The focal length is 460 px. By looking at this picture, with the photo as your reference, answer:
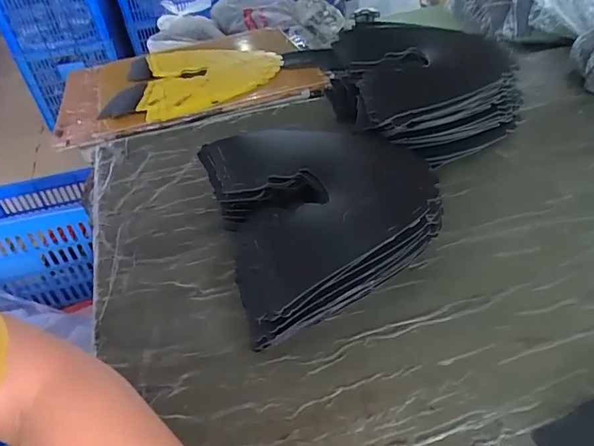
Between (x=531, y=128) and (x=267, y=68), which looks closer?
(x=531, y=128)

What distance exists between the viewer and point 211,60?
2.941 ft

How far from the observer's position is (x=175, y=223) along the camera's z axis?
0.557 meters

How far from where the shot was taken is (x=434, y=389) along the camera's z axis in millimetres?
380

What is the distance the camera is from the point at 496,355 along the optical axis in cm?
40.1

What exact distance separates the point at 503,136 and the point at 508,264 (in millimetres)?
217

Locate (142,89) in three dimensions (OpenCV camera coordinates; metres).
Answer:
(-0.279, -0.241, 0.846)

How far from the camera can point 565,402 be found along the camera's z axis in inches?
14.27

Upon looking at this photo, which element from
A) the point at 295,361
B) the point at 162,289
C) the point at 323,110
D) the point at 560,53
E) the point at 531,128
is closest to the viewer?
the point at 295,361

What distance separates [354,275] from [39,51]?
2107mm

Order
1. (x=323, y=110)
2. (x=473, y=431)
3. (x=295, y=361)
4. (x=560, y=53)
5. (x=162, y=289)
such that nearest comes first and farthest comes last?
(x=473, y=431) → (x=295, y=361) → (x=162, y=289) → (x=323, y=110) → (x=560, y=53)

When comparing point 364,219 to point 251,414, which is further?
point 364,219

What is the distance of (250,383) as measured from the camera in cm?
39.5

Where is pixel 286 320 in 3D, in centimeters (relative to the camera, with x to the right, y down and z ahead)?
(-0.8, 7.8, 37.0)

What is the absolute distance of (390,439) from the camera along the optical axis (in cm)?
35.5

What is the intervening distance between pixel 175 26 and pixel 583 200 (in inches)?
47.87

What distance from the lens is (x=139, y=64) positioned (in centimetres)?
92.5

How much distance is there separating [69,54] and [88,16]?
0.186 m

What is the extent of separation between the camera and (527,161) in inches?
23.06

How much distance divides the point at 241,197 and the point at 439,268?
8.63 inches

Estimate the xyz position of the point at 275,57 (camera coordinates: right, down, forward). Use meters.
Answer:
(-0.040, -0.314, 0.882)

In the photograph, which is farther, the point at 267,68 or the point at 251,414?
the point at 267,68

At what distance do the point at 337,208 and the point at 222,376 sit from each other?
0.182 m
